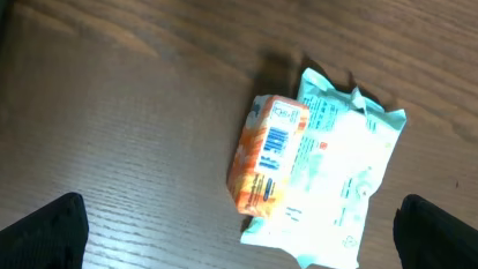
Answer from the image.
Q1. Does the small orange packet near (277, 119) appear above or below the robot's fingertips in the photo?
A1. above

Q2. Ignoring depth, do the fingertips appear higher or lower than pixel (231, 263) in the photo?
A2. higher

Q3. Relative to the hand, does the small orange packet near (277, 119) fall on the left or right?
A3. right

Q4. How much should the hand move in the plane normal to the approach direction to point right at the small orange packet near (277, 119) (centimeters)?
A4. right 2.5 centimeters, down 4.9 centimeters

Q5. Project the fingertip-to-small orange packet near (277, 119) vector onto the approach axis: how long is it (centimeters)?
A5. 12.7 centimeters

